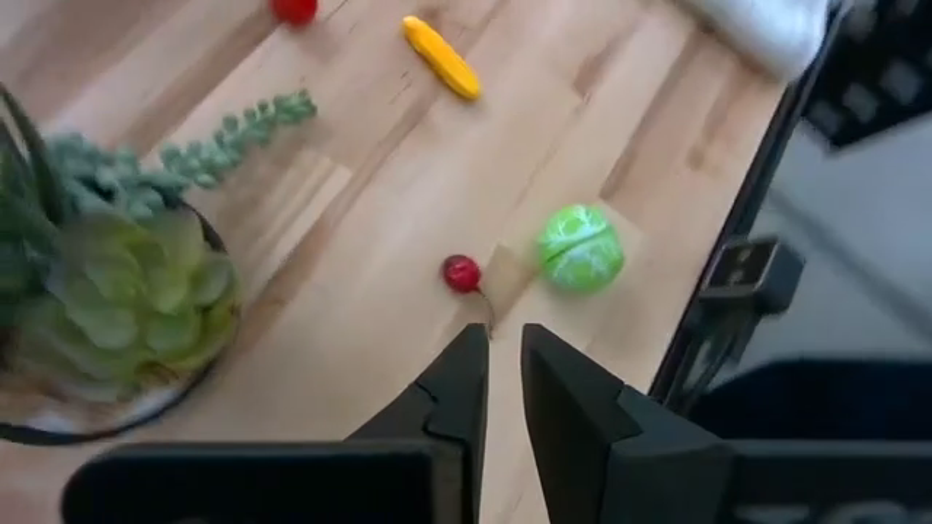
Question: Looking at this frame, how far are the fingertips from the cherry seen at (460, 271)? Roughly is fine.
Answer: Approx. 16 cm.

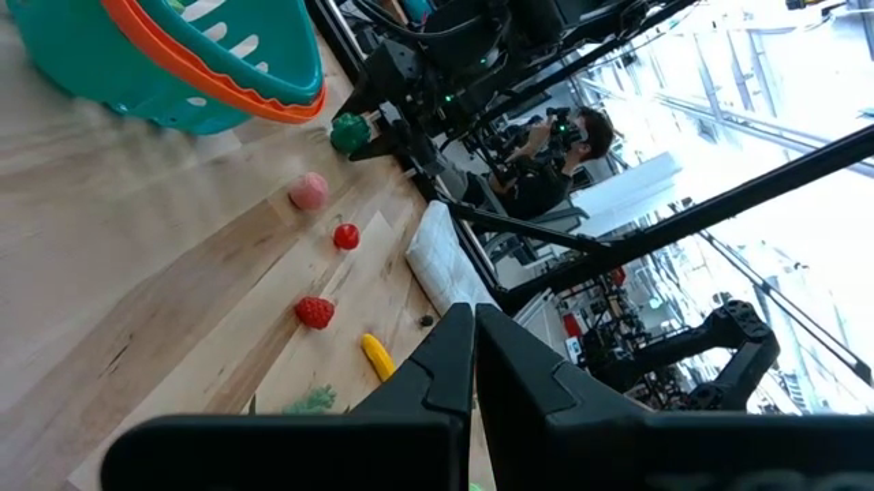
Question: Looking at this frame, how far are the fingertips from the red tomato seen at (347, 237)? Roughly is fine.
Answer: Approx. 34 cm.

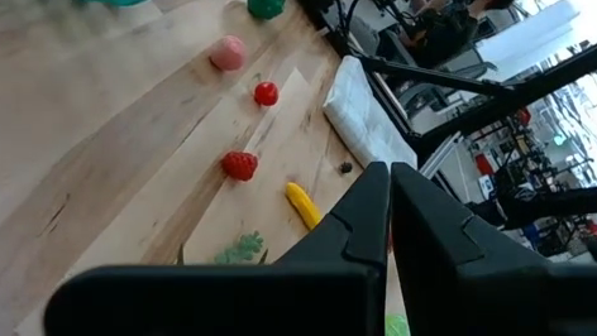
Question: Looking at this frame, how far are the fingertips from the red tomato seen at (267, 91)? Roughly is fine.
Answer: Approx. 34 cm.

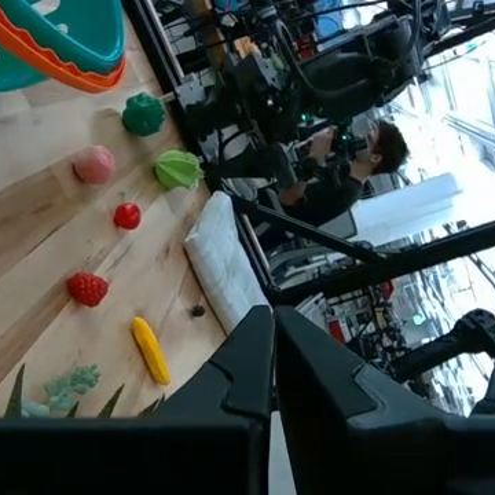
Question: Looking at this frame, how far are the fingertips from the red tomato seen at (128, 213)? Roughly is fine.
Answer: Approx. 34 cm.

